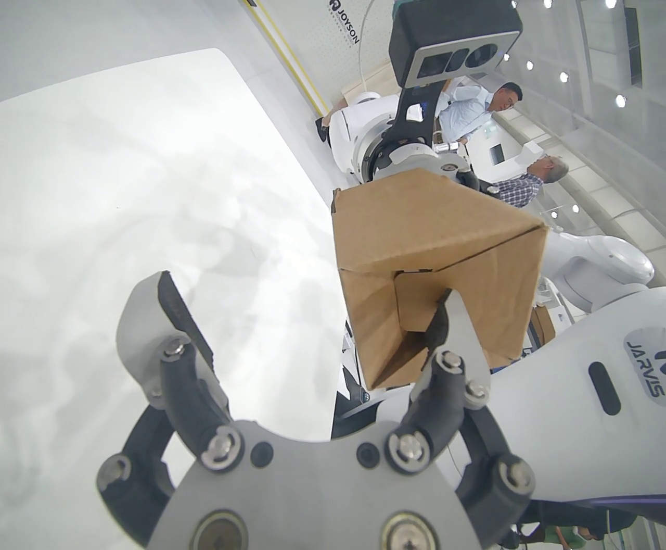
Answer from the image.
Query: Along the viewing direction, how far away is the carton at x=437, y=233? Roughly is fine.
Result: 10 cm
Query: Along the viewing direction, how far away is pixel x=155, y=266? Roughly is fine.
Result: 27 cm
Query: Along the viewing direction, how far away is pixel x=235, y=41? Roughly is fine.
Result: 171 cm
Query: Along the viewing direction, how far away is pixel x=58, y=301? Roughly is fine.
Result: 20 cm
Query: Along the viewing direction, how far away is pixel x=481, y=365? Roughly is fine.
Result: 9 cm
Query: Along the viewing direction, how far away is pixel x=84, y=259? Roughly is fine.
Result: 22 cm
